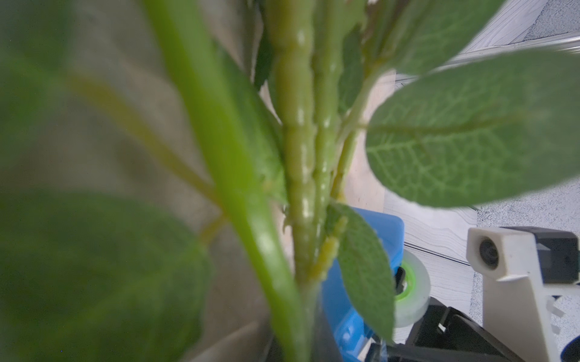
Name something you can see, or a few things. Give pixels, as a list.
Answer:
- stems (298, 157)
- blue dispenser (382, 231)

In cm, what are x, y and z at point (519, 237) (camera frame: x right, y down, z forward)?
(13.5, 2.8, 12.1)

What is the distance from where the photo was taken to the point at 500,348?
0.124 m

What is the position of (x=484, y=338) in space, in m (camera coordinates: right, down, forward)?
(0.122, 0.091, 0.129)

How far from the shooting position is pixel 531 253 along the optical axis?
0.116m

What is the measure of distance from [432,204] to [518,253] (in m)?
0.097

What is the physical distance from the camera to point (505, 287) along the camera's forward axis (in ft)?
0.424

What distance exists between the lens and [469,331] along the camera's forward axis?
0.138 m

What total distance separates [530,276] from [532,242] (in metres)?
0.019

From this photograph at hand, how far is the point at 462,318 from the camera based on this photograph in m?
0.147

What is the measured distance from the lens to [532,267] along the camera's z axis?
4.56 inches

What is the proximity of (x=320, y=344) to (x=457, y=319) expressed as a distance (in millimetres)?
155

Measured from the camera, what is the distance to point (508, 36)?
1.361 feet

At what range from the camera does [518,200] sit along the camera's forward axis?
0.446 m
